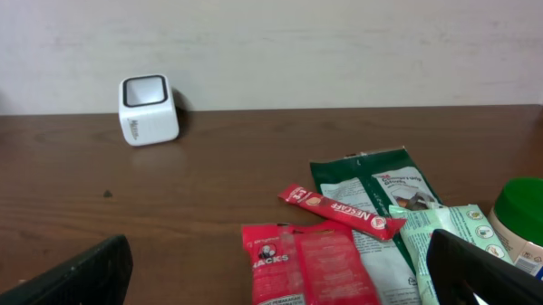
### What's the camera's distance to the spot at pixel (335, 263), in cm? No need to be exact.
25 cm

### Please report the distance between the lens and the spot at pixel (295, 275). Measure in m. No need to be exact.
0.24 m

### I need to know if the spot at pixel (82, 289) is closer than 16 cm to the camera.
yes

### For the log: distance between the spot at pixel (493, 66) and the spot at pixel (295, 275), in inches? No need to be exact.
23 in

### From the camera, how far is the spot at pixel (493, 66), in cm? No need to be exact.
56 cm

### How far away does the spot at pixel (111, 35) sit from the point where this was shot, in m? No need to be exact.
0.55 m

